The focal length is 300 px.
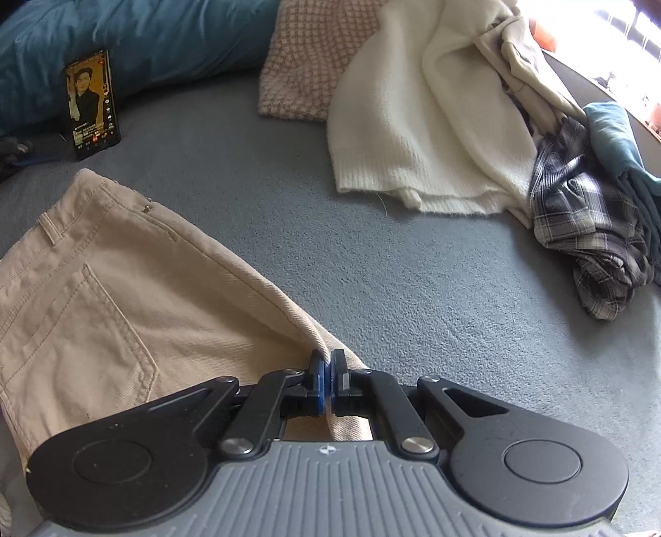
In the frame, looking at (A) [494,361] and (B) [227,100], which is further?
(B) [227,100]

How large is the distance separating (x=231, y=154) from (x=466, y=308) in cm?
26.7

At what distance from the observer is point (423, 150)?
0.278 m

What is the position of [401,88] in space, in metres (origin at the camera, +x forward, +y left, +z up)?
(0.273, -0.078, 0.207)

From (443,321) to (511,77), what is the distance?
0.334m

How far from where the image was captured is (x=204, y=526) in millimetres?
35

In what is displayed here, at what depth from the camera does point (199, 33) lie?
31.5 centimetres

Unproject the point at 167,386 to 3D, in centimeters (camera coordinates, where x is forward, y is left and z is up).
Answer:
(14.1, 8.4, -5.4)

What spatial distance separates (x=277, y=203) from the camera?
25.6 cm

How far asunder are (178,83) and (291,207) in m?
0.387

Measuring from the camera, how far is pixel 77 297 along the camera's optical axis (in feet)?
0.522

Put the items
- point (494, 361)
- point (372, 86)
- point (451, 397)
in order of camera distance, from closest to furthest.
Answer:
point (451, 397) → point (494, 361) → point (372, 86)

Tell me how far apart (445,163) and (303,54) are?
26.4 centimetres

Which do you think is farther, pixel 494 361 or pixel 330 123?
pixel 330 123

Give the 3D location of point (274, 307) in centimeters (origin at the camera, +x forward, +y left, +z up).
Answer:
(16.0, 2.8, -1.2)

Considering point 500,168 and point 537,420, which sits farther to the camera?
point 500,168

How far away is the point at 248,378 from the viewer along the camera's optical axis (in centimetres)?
15.2

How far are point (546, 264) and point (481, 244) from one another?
77 millimetres

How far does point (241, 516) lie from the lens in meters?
0.038

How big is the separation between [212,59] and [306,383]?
1.587 feet

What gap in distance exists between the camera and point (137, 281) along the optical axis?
0.171 m

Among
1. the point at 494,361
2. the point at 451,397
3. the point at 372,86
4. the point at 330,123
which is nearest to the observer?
the point at 451,397

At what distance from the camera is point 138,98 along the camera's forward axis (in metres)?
0.367
